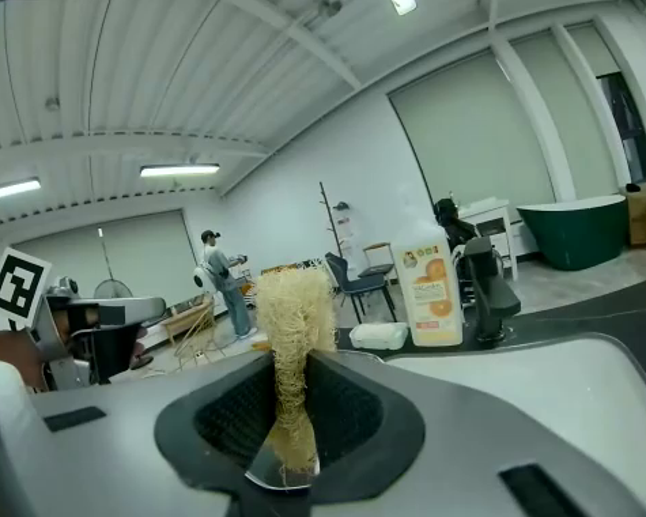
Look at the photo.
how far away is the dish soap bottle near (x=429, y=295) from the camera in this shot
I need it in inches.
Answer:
13.8
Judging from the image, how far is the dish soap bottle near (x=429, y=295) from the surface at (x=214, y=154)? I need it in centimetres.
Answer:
384.2
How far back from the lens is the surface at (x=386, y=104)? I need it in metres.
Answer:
2.414
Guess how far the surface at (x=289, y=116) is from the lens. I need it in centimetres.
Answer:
278.9
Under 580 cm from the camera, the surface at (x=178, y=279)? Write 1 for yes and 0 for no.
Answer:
1
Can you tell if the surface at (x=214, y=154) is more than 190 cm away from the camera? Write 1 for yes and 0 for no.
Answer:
1
